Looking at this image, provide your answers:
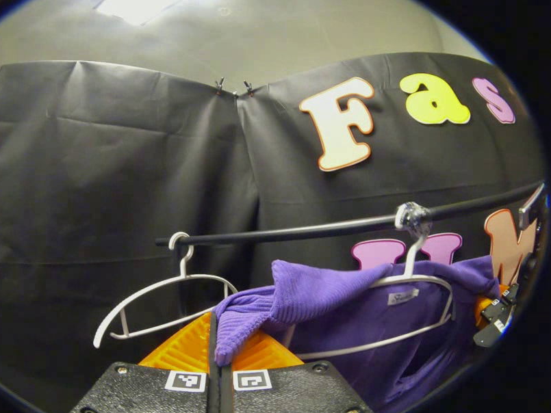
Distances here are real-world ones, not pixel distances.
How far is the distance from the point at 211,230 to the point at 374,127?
1.924 ft

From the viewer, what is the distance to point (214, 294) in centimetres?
54.8

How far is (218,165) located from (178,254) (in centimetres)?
38.8

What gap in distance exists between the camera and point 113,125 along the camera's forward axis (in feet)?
1.331

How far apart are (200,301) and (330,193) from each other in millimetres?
505

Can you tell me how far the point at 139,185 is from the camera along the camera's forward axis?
1.426ft

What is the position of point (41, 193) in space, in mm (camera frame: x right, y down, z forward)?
(-448, -35, 241)

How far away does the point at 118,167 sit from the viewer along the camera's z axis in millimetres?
401

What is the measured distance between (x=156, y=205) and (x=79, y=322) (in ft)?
1.206

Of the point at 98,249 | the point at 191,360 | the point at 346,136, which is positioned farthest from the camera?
the point at 346,136

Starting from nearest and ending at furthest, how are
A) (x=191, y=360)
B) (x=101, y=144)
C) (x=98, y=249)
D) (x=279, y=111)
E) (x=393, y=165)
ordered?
(x=191, y=360), (x=98, y=249), (x=101, y=144), (x=393, y=165), (x=279, y=111)

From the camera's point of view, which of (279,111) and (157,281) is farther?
(279,111)

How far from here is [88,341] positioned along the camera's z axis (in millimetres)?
248

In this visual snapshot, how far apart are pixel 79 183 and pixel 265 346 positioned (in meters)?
0.481

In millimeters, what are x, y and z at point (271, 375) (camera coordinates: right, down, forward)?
(4, 70, 58)

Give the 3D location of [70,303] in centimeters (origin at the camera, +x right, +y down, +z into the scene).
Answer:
(-39.1, 22.7, 24.7)

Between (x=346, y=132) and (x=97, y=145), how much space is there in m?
0.681

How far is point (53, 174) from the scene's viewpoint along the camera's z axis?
10.58 inches

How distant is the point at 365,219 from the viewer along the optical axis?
0.238 meters

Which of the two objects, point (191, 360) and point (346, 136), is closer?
point (191, 360)

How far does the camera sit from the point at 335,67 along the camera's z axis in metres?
0.665

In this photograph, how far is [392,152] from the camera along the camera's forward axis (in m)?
0.541
